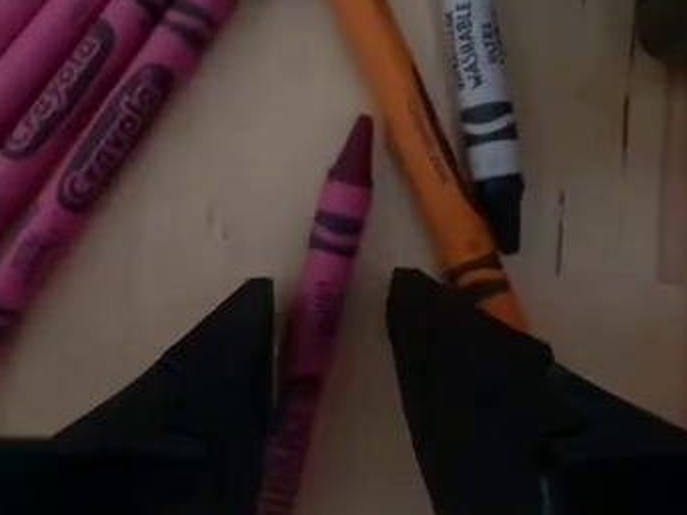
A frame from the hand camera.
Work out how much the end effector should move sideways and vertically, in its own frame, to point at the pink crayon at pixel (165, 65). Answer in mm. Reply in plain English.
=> To line the gripper up with the pink crayon at pixel (165, 65) in its own frame, it should move 31 mm to the left and 39 mm up.
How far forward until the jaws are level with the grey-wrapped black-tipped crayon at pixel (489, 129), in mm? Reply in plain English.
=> Looking down the gripper's axis, the fingertips are behind the grey-wrapped black-tipped crayon at pixel (489, 129) by 6 mm.
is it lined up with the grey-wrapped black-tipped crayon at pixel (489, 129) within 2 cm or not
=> Nope
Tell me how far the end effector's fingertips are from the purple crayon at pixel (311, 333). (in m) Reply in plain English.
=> From the end effector fingertips to the purple crayon at pixel (311, 333) it is 0.008 m.
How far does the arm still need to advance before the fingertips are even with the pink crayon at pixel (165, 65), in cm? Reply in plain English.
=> Measured along the approach axis, the fingertips are short of the pink crayon at pixel (165, 65) by 1.6 cm.
